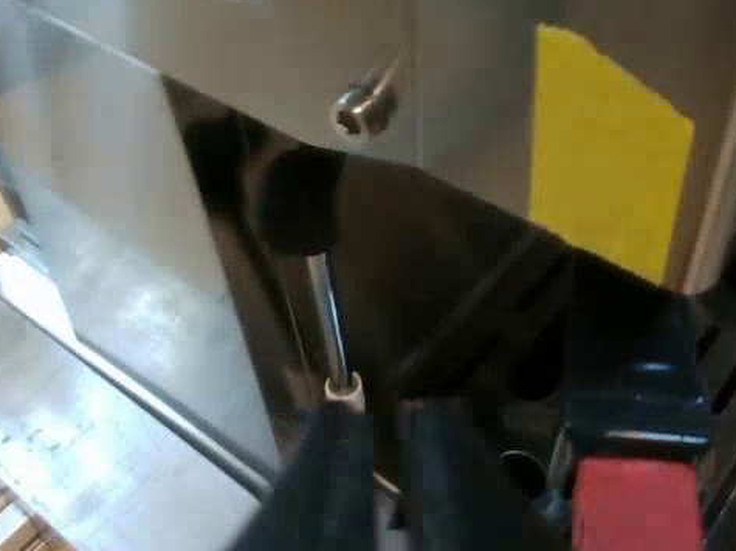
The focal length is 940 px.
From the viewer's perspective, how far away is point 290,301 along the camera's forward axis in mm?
265

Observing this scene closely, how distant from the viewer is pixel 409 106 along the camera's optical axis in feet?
0.548

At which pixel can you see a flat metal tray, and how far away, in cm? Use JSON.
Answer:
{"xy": [8, 420], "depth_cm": 35.1}

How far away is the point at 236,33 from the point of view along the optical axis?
0.186m

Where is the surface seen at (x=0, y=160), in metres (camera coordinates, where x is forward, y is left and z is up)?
(0.320, 0.125, 0.039)

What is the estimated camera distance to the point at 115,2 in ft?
0.682

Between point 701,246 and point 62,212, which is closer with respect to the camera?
point 701,246

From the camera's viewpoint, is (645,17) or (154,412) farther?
(154,412)

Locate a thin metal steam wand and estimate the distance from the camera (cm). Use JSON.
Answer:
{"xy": [326, 311], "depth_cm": 26.7}

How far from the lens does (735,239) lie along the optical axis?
0.145 meters

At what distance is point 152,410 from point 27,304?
0.273 ft

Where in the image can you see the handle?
(636, 412)

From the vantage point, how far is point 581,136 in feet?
0.476

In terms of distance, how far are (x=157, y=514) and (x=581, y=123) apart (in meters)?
0.088

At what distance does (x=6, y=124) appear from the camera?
294 mm

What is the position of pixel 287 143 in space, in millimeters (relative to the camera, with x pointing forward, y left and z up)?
(224, 19, 32)

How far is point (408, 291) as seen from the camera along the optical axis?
326 millimetres

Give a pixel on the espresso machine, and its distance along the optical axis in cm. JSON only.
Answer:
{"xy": [471, 10], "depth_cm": 14.4}

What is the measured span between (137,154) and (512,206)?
119mm

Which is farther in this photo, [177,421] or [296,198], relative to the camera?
[177,421]

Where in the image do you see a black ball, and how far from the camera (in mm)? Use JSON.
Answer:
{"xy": [296, 198], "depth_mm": 231}

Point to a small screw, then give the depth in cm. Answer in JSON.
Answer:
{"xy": [361, 110], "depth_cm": 17.2}

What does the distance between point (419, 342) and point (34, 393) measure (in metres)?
0.147
